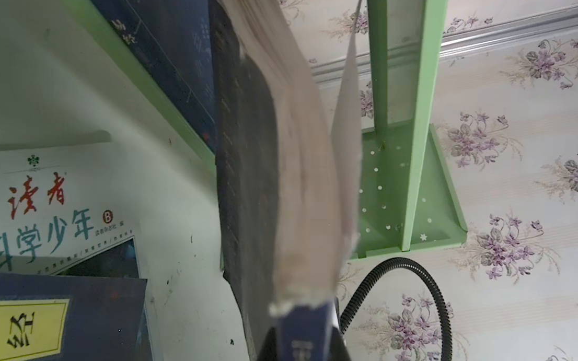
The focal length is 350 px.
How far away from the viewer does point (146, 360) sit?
34.1 centimetres

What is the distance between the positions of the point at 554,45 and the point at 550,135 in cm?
19.6

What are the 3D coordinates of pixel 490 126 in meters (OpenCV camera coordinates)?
(0.436, -0.111, 0.733)

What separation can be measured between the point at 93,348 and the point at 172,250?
0.517ft

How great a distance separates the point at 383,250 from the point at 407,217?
131 mm

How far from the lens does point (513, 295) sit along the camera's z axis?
677mm

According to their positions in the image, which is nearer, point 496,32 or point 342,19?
point 342,19

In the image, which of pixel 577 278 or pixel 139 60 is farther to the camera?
pixel 577 278

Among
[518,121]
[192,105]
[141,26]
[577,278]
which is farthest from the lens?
[518,121]

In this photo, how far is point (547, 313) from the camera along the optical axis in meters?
0.660

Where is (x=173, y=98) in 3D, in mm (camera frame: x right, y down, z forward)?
(-63, -43, 194)

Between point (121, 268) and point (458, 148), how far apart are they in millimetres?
675

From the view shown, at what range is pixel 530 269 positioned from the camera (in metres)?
0.677

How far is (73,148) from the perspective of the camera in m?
0.285

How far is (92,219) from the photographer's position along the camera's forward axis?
11.69 inches

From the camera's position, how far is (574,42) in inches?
28.44

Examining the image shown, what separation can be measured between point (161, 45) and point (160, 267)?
273mm

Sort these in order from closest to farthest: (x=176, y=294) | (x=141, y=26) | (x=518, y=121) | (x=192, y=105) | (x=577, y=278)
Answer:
(x=141, y=26) < (x=192, y=105) < (x=176, y=294) < (x=577, y=278) < (x=518, y=121)

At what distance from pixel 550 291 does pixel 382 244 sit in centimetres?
40.2

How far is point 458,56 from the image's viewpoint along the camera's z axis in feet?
2.532

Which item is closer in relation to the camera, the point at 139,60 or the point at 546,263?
the point at 139,60

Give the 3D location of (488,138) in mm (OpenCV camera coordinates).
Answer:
(428, -87, 731)

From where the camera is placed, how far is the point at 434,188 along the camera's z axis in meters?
0.527
